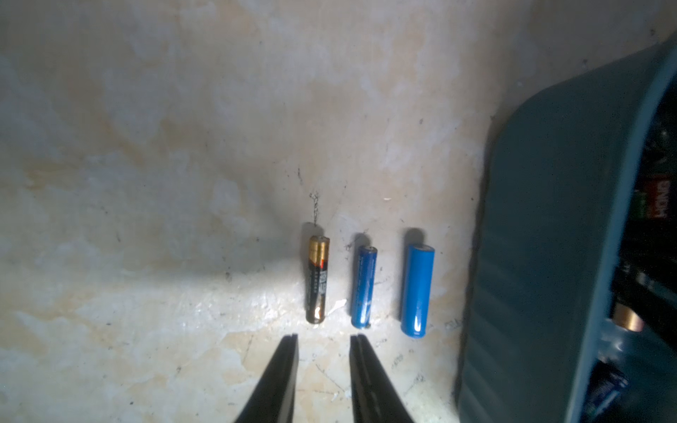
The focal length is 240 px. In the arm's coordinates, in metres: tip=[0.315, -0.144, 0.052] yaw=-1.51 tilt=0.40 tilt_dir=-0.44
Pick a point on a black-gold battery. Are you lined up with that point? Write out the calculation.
Black-gold battery: pixel (318, 280)
Spot straight below the gripper: (320, 307)
Offset right in the image ≈ -0.001 m
Offset up in the image ≈ 0.015 m
Image right, in the arm's axes = (cos(yaw), sin(yaw)) = (cos(-1.51), sin(-1.51)) = (0.061, -0.998)
Image up, in the arm's axes = (-sin(yaw), cos(yaw)) = (0.998, 0.061)
Move = offset right × image right + offset up × image up = -0.001 × (0.061, -0.998) + 0.015 × (0.998, 0.061) = (0.015, 0.002) m
Goal = tip + move = (0.315, -0.144) + (0.015, 0.002) = (0.330, -0.142) m
Length of the move = √(0.015² + 0.002²) = 0.015 m
Lined up (within 0.02 m)? 0.015 < 0.02, so yes
